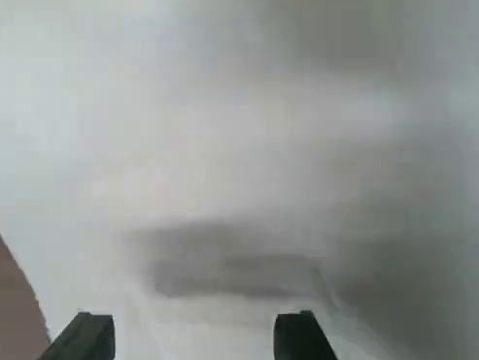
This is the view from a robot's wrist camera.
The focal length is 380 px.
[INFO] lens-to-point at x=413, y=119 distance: 122 mm
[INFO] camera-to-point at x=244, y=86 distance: 137 mm
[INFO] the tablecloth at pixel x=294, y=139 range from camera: 138 mm
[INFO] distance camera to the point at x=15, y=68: 172 mm
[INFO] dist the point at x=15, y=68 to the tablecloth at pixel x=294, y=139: 134 mm
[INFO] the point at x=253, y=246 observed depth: 162 mm
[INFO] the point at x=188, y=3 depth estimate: 133 mm
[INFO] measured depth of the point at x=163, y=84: 148 mm
